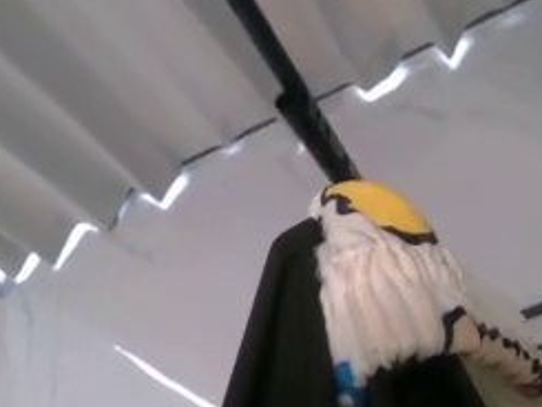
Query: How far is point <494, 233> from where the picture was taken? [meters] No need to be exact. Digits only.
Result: 1.34
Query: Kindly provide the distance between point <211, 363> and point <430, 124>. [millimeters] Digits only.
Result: 673
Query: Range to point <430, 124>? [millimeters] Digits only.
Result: 1527
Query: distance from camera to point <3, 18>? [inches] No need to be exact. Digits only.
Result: 52
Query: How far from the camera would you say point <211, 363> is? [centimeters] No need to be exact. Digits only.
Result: 145
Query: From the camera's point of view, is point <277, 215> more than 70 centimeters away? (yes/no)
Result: Yes.
